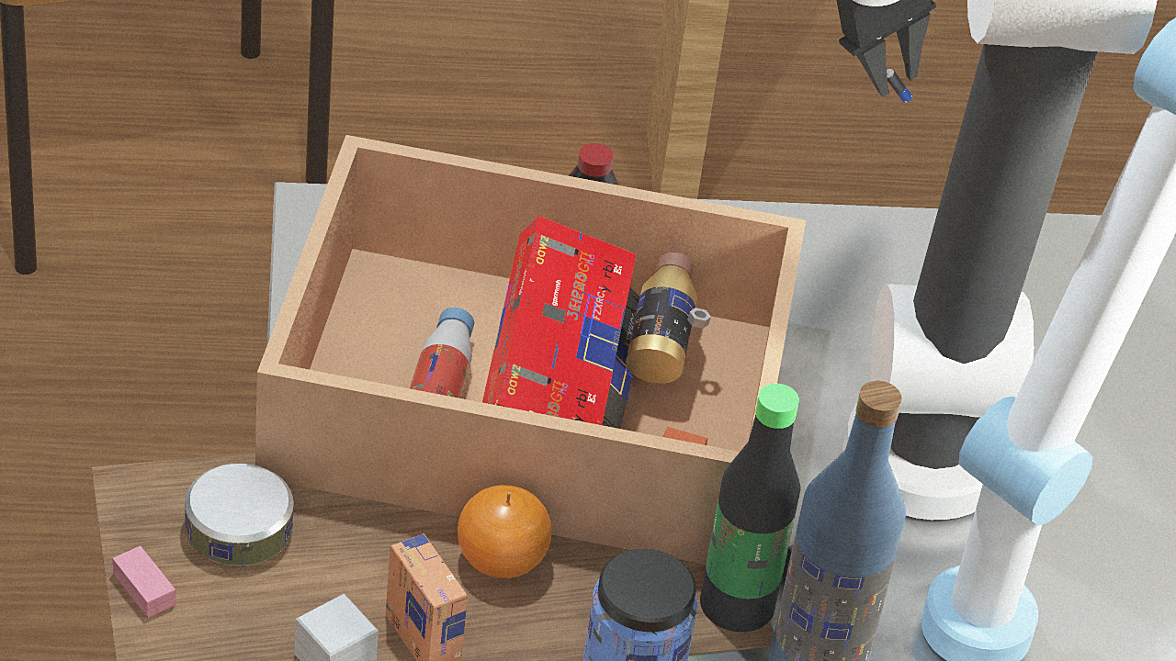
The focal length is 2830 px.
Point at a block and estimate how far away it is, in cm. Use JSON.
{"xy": [143, 581], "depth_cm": 217.7}
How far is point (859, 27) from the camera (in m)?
2.493
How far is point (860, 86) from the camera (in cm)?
408.2
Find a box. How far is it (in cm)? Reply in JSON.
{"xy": [559, 324], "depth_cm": 226.6}
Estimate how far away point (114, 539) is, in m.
2.230
